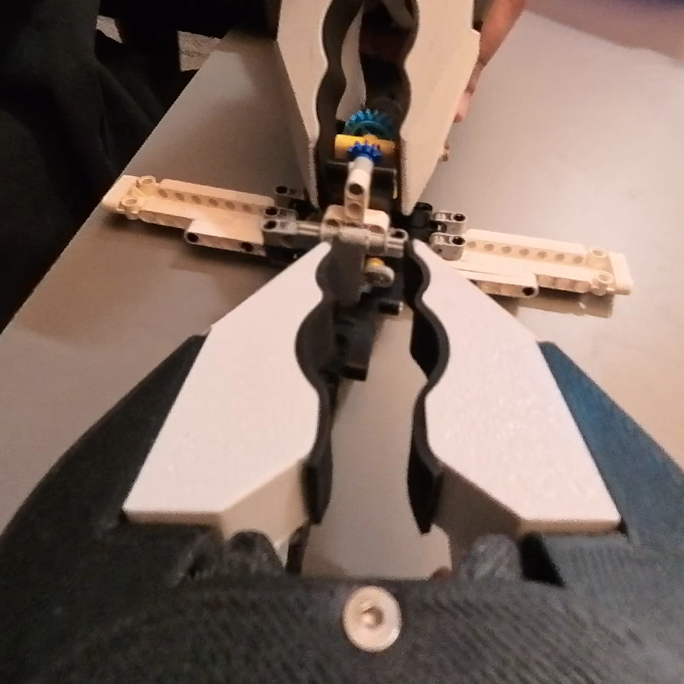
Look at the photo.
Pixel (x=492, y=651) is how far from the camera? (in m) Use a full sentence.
The z-distance from the camera to pixel (x=492, y=651) is 0.051 m.
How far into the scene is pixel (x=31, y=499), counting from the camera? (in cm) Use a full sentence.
In camera coordinates, pixel (x=31, y=499) has a depth of 7.2 cm.
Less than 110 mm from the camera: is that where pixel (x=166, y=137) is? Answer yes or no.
no
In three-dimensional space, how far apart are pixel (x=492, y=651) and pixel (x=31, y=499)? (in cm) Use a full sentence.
From pixel (x=492, y=651) to pixel (x=31, y=499) it is 6.2 cm.
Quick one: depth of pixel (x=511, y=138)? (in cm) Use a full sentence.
Pixel (x=511, y=138) has a depth from the camera of 24.1 cm.
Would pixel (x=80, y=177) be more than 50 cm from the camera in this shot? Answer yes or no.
no
